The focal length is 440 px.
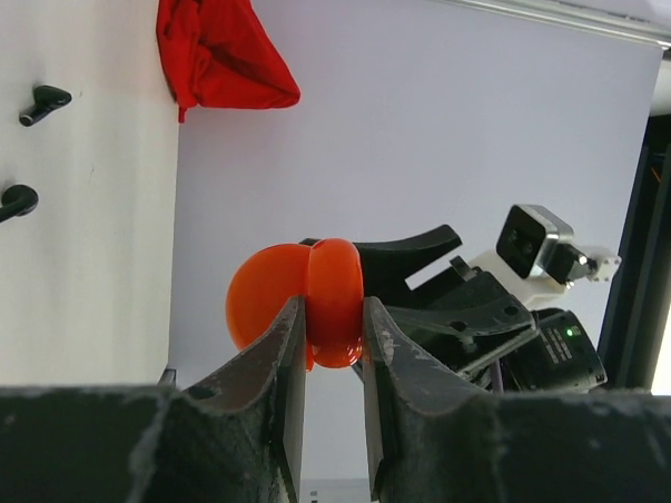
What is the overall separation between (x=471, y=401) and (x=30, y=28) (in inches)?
11.13

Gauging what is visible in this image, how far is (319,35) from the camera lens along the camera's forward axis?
73.8 cm

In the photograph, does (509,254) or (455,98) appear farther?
(455,98)

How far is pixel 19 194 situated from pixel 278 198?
22.43 inches

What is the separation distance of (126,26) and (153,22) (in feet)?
0.34

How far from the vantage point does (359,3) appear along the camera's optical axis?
2.430 ft

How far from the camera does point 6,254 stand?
217 millimetres

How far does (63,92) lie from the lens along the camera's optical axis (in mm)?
237

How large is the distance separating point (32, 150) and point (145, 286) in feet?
1.05

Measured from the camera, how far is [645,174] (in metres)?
2.03

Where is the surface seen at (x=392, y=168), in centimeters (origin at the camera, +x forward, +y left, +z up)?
(80.4, -10.5, 15.4)

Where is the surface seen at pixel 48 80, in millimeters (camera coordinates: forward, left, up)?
(246, 164, 98)

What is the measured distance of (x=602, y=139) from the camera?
2.888 ft

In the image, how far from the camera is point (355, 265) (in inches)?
5.86

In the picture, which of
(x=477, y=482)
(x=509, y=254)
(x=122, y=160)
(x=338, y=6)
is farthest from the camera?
(x=338, y=6)

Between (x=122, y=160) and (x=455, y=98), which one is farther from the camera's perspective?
(x=455, y=98)

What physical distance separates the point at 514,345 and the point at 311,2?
0.69 meters

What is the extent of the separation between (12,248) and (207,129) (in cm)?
55.0

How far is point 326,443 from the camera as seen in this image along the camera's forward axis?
0.85m

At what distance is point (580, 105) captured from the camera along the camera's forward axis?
85.7 centimetres

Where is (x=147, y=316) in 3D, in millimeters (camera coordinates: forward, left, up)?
(552, 239, -83)

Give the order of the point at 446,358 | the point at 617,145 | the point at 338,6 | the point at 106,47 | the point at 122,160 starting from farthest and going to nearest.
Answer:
the point at 617,145 > the point at 338,6 > the point at 122,160 > the point at 106,47 > the point at 446,358

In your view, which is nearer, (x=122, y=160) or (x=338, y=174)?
(x=122, y=160)
